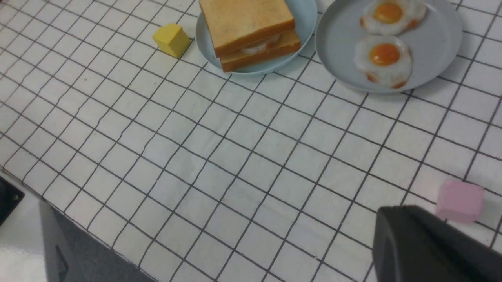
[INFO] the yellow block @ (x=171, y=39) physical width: 46mm
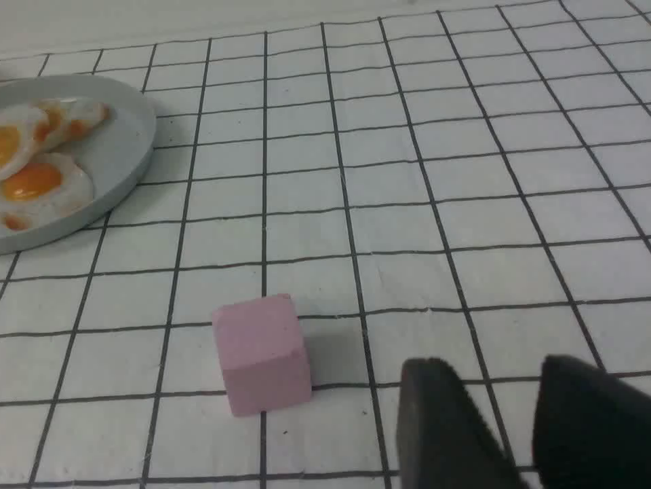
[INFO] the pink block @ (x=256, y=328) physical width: 34mm
